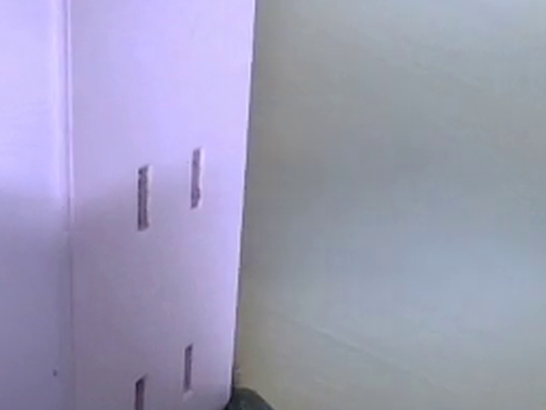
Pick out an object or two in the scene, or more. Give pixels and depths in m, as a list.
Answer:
- pale pink power strip [79,173]: 0.089 m

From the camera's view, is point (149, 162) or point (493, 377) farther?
point (493, 377)

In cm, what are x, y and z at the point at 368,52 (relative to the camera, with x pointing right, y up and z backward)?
(1.4, 2.3, -13.6)

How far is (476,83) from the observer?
0.140 meters

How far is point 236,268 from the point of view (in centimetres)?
13.1

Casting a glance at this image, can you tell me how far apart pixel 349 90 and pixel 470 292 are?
4.2 centimetres

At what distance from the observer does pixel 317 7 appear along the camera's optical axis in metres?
0.133

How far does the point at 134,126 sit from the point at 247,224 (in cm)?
4.4

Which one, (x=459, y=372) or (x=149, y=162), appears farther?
(x=459, y=372)

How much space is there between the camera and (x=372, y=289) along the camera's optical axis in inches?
5.78

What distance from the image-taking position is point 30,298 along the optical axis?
9.2 cm

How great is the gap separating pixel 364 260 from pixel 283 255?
0.014 meters

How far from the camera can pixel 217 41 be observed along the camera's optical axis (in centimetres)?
11.5

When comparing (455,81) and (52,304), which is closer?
(52,304)

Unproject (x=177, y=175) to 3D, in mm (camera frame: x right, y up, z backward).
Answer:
(-13, 4, -110)

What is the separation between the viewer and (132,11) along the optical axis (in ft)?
0.314

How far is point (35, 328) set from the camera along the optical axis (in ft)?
0.305

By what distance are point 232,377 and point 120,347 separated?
0.155 feet
